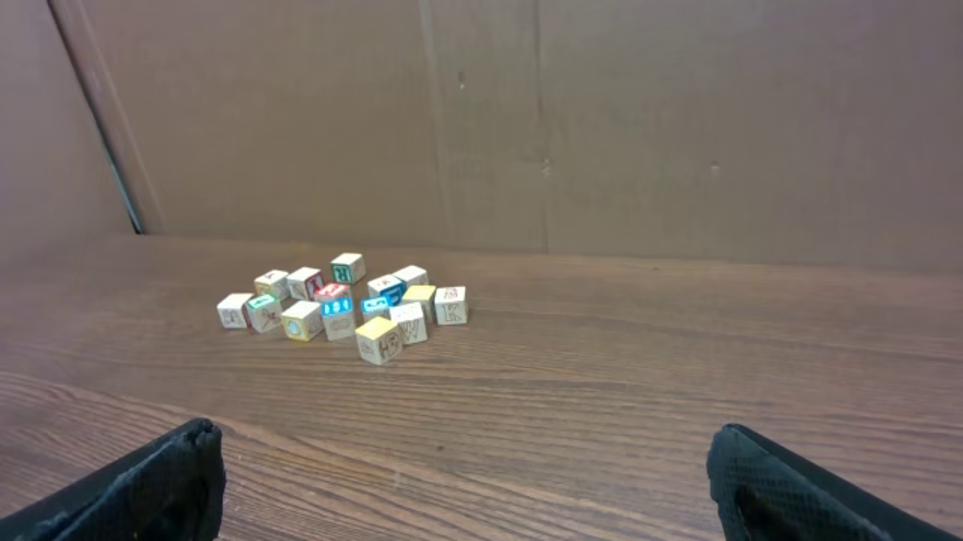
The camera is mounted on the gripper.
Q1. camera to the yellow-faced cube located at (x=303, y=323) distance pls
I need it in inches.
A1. I'd estimate 19.7 inches.

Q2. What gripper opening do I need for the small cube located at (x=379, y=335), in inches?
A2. About 1.7 inches.

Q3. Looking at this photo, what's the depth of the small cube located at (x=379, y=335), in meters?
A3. Its depth is about 0.448 meters.

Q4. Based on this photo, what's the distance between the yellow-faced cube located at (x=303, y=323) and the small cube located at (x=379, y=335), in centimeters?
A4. About 10.4 centimeters apart.

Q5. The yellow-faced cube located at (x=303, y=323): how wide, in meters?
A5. Looks like 0.039 meters.

